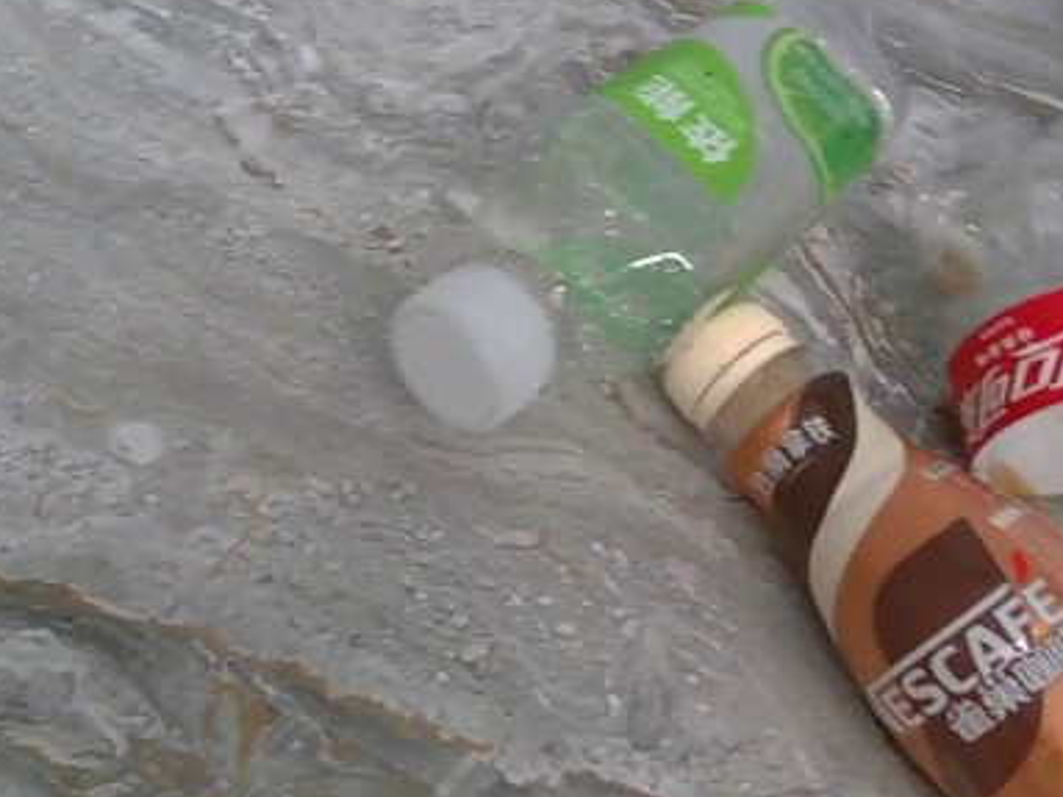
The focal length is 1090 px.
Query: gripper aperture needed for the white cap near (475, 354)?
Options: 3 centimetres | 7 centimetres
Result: 3 centimetres
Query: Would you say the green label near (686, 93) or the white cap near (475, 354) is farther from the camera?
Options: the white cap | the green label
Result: the green label
